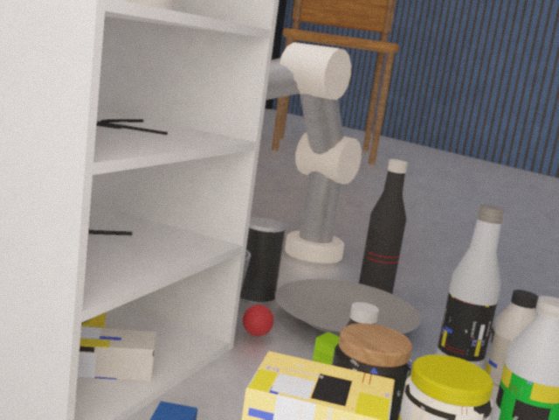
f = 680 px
Q: Between the jar near <446, 390> and the ball near <258, 320>, which is at greater depth?
A: the ball
Q: does the plate near <337, 302> exceed 2 metres in distance from the camera
Yes or no?
A: no
Q: Which one is closer up, the spot at pixel <347, 367> or the can near <263, 261>?
A: the spot at pixel <347, 367>
Q: Camera distance of the spot at pixel <5, 302>? Give it in m.
A: 0.606 metres
Q: I want the one farther from the camera, the spot at pixel <258, 119> or the spot at pixel <373, 345>.
A: the spot at pixel <258, 119>
Q: I'd like the distance from the camera to the spot at pixel <438, 10>. Give it in m.
A: 3.410 metres
